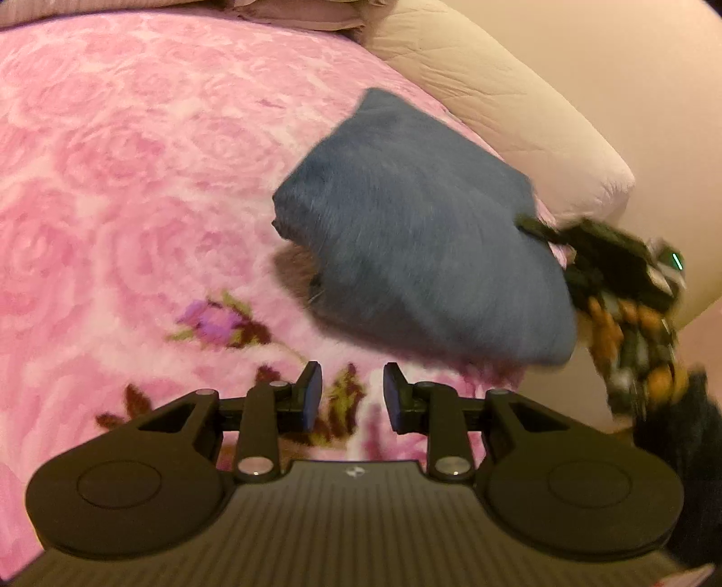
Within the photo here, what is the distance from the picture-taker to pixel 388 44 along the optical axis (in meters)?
0.750

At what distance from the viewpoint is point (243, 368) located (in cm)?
17.1

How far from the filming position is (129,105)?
0.739 ft

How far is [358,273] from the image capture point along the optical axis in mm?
184

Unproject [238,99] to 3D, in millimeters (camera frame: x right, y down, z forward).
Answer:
(-138, -218, 321)

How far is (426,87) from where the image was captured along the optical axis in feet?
2.480

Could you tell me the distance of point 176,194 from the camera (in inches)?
8.17

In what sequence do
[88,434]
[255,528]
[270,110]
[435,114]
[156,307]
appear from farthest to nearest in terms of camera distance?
[435,114], [270,110], [156,307], [88,434], [255,528]

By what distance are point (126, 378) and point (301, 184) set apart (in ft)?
0.458

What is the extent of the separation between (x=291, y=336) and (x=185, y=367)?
6.7 centimetres

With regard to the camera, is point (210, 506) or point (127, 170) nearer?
point (210, 506)

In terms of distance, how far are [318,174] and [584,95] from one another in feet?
3.125

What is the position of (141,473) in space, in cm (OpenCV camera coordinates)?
(-4.4, 3.6, 5.0)

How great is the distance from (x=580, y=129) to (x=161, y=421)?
96.6 centimetres

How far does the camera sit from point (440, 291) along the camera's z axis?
0.197m

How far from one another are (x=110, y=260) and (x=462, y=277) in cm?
21.2

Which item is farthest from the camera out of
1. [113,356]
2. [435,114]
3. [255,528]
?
[435,114]

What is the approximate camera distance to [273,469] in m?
0.060

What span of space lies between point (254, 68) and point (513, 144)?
24.86 inches

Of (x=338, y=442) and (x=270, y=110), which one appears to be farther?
(x=270, y=110)

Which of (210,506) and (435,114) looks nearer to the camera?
(210,506)

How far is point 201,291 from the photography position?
0.181 metres

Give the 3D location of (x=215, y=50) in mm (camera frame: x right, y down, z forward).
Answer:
(-212, -351, 366)
